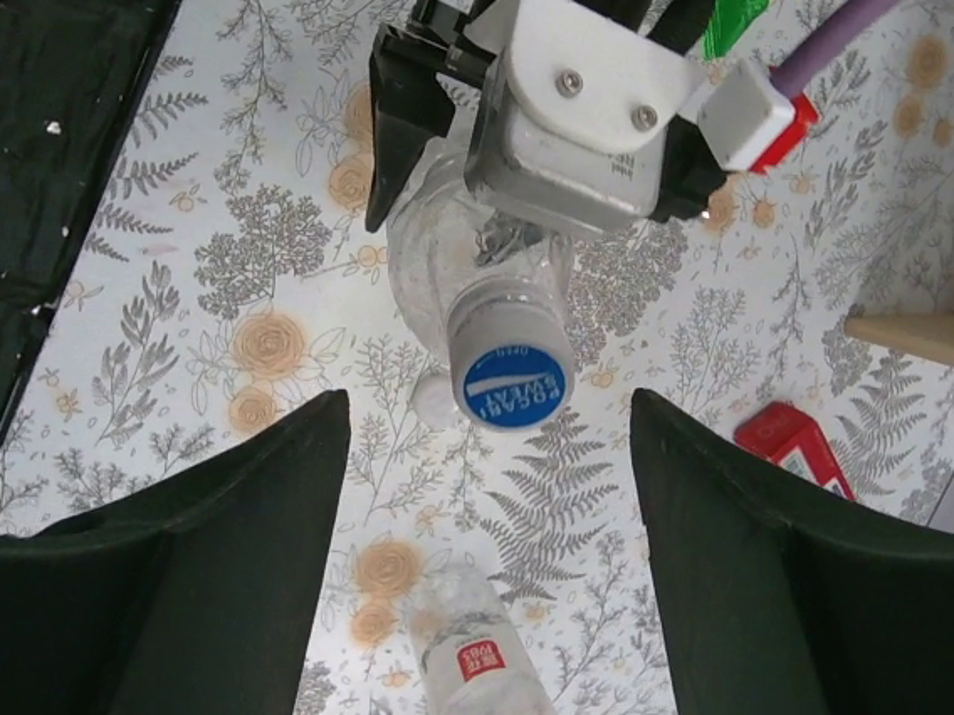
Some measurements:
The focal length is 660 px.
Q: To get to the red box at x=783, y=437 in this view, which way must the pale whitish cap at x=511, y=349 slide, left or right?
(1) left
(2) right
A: 2
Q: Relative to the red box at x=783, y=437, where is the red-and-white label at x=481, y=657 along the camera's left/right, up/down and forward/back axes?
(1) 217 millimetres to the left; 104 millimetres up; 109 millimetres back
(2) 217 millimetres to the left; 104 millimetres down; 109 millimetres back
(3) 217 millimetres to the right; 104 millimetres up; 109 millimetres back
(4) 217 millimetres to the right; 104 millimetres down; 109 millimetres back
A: 2
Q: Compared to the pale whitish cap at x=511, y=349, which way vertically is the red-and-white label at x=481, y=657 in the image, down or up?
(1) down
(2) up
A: 1
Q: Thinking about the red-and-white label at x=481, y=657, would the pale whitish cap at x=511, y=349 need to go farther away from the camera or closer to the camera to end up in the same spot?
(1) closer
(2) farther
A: 2
